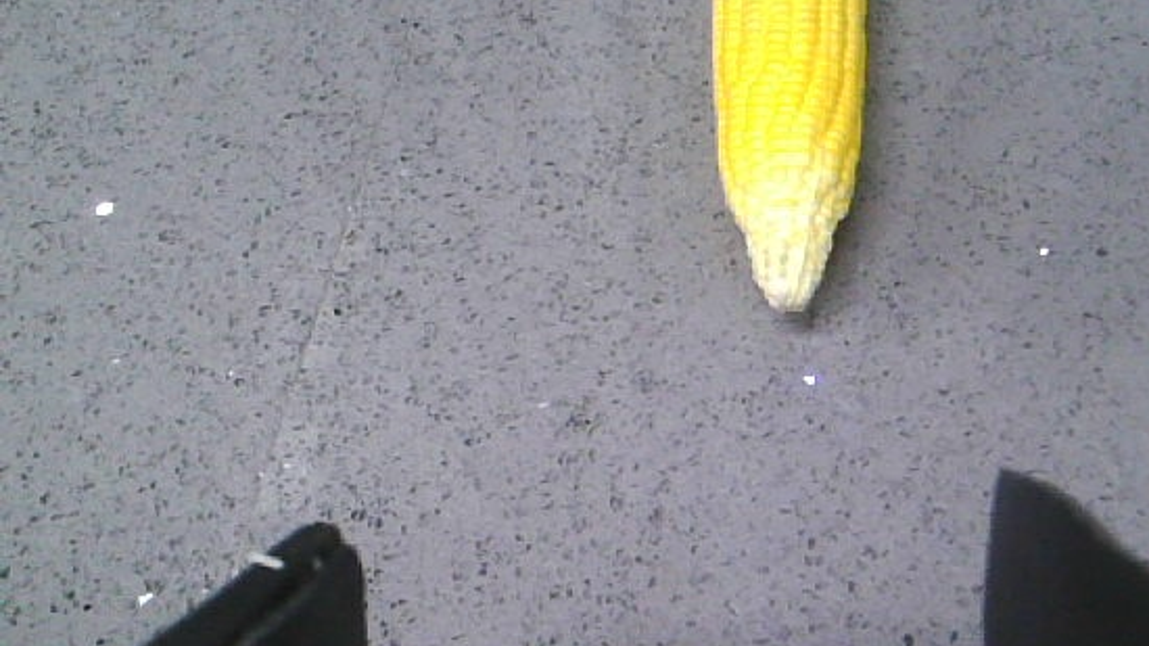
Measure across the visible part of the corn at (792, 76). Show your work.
Real size ≈ 4.7 cm
Edges: (713, 76), (868, 76)
Apparent size = 868 - 713 = 155 px
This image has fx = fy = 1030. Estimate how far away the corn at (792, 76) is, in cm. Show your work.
Depth = focal length · real size / apparent size = 1030 · 4.7 / 155 = 31.2 cm
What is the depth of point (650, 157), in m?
0.343
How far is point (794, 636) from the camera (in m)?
0.259
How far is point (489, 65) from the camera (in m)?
0.366
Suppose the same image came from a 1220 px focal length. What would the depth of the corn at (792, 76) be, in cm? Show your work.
Depth = focal length · real size / apparent size = 1220 · 4.7 / 155 = 37.0 cm
